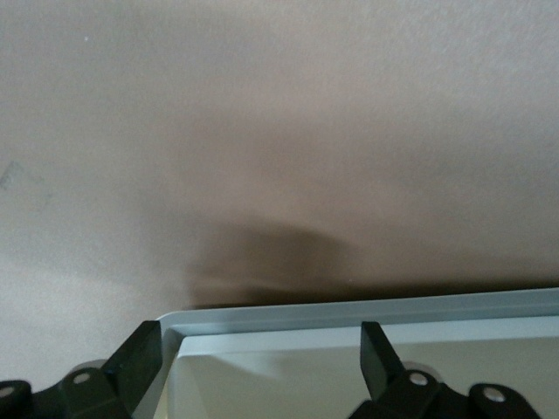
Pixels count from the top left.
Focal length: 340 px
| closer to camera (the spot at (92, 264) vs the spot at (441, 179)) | The spot at (441, 179) |
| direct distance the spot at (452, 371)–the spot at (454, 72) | 15.3 cm |
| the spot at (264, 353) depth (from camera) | 17.5 cm |
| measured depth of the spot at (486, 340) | 16.3 cm |
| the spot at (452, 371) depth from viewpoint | 18.3 cm |
